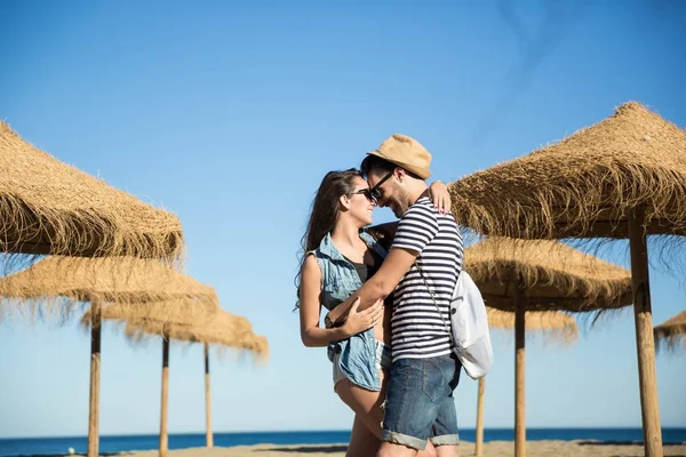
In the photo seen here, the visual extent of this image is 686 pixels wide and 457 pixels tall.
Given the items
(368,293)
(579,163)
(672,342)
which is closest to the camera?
(368,293)

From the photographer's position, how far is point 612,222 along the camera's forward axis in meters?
7.17

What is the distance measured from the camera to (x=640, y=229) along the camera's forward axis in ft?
21.6

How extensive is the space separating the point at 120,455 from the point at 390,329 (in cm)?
1673

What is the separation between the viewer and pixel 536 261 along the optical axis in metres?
10.3

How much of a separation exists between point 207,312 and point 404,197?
35.7 ft

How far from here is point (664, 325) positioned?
18406 mm

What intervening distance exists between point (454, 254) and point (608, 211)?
4.39 meters

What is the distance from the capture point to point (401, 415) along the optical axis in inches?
101

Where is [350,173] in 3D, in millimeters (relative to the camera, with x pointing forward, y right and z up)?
(3070, 27, 204)

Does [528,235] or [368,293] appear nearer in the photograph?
[368,293]

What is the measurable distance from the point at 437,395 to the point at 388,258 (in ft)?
1.52

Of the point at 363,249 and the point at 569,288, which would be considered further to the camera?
the point at 569,288

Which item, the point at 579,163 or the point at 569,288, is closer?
the point at 579,163

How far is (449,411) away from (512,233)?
14.2 feet

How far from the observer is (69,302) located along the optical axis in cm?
1170

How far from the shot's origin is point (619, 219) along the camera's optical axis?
7125mm

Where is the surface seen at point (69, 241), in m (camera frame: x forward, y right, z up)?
(6.31, -2.07, -0.10)

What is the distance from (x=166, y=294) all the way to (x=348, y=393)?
9.70 metres

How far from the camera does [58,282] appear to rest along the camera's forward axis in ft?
37.2

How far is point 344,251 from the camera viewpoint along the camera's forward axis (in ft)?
9.73

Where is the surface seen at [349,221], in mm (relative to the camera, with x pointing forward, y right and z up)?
(3033, 23, 27)

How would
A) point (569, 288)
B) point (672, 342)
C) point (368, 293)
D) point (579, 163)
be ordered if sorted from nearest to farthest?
point (368, 293)
point (579, 163)
point (569, 288)
point (672, 342)
